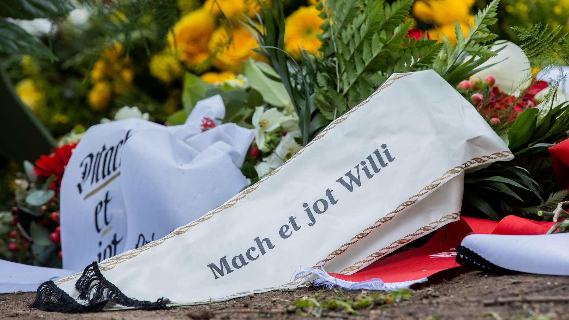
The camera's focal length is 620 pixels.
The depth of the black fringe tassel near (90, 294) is 79 centimeters.
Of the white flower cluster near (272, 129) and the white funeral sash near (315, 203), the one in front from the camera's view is the white funeral sash.
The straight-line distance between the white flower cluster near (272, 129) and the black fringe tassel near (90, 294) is 44 centimeters.
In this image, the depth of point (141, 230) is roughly 100 centimeters.
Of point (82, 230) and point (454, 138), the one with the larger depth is point (82, 230).
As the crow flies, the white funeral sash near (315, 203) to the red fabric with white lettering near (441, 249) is 19 centimeters.
